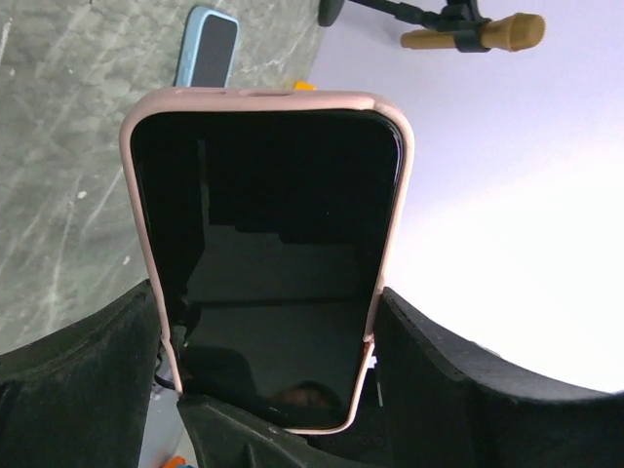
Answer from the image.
How far back from the lens is the dark screen at column 267, row 244? (in centimetres)
11.8 cm.

the depth at the surface at column 138, row 345? (in centimetres)
10.4 cm.

I need the actual distance from the dark screen at column 267, row 244 to the surface at column 138, row 345, not the on-screen one. (in centimetres)
4.3 cm.

Find out if the surface at column 137, row 385 is farther than 4.6 cm from the camera
(yes/no)
Yes.

